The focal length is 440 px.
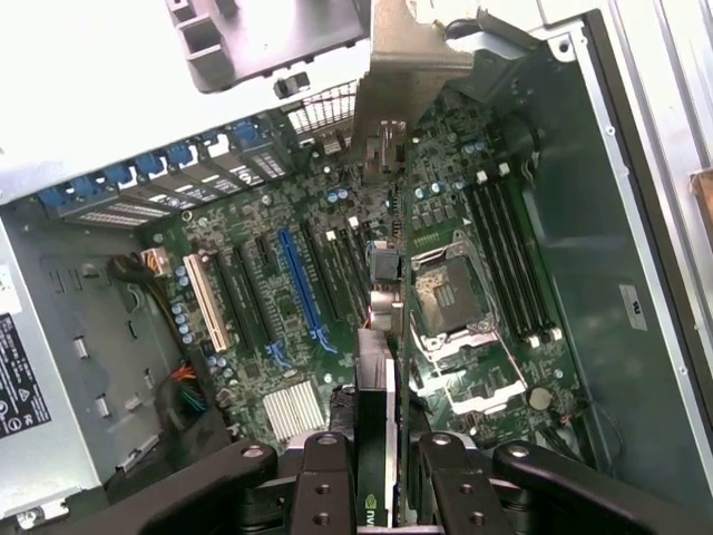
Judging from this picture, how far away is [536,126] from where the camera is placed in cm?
31.6

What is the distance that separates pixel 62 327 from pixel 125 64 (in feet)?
0.86

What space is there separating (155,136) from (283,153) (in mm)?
106

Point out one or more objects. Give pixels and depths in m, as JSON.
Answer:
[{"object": "motherboard", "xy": [269, 367], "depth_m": 0.384}]

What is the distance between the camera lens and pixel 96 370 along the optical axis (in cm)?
27.2

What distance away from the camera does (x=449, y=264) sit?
1.250ft

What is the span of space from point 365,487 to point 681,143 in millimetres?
453

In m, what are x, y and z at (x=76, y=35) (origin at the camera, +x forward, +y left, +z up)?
(0.390, 0.251, 0.214)

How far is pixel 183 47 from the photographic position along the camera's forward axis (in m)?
0.35

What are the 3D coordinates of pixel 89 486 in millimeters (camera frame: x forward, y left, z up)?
(241, 148, -119)

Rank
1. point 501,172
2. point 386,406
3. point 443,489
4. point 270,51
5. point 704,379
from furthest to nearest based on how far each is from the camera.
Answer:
point 270,51 > point 501,172 > point 704,379 > point 386,406 > point 443,489

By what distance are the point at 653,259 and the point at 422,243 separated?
179 mm

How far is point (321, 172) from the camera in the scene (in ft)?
1.24

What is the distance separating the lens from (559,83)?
0.852ft

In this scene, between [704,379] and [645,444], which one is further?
[645,444]

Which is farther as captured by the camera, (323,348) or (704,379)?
(323,348)

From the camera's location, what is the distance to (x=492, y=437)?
389 millimetres

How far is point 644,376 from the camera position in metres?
0.28
